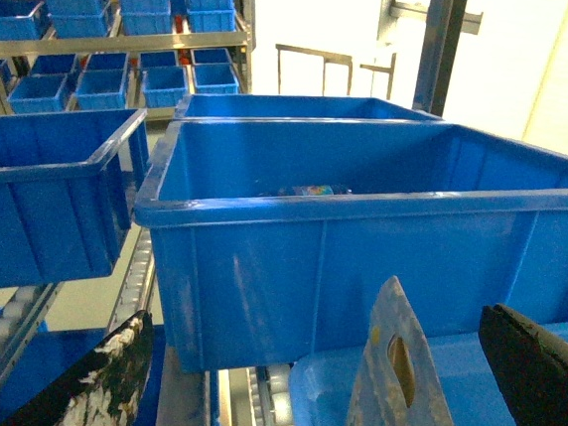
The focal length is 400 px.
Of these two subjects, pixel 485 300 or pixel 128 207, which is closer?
pixel 485 300

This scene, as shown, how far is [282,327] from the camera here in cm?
34.9

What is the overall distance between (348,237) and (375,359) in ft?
0.334

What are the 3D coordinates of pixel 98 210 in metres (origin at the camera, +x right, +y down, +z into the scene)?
(-0.246, -0.004, 0.532)

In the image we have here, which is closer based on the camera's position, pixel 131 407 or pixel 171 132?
pixel 131 407

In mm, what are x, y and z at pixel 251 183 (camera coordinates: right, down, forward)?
(-51, -47, 640)

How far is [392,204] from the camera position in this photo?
1.016ft

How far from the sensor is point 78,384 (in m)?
0.070

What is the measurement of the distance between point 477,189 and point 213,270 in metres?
0.471

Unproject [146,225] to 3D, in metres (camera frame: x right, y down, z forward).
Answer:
(-0.096, 0.009, 0.279)

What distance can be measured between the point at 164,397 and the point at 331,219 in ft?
0.681

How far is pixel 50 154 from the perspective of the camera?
0.861 meters

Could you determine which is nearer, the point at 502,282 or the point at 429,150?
the point at 502,282

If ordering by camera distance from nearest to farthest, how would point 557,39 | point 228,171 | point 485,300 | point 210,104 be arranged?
point 485,300
point 228,171
point 210,104
point 557,39

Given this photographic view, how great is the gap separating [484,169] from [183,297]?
0.492m

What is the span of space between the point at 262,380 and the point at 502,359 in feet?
1.102

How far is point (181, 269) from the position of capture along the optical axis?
0.305 meters

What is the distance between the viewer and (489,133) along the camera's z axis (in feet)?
1.962

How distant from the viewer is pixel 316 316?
34.7cm

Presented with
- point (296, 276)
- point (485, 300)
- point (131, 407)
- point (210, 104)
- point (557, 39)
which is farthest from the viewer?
point (557, 39)

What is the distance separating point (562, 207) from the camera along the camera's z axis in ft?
1.127

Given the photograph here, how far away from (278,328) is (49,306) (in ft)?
1.318

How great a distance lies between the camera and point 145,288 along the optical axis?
0.565 metres
